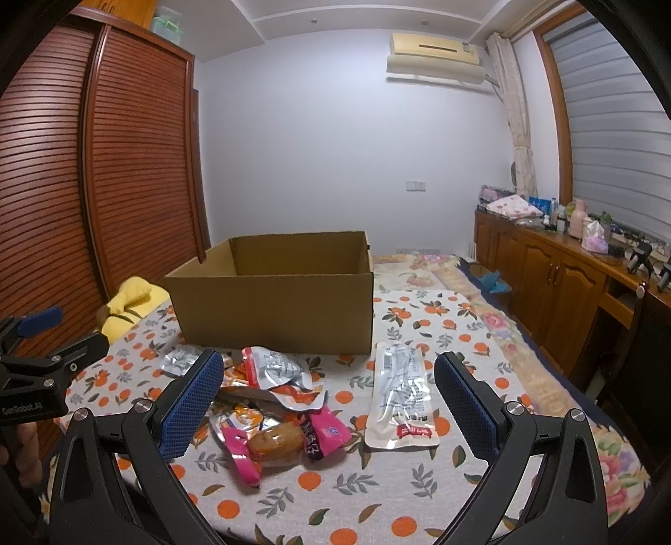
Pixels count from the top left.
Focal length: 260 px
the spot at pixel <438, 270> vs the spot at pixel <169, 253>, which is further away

the spot at pixel <438, 270>

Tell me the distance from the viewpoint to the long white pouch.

25.2 cm

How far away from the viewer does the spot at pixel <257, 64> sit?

168.0 cm

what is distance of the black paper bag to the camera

can't see any black paper bag

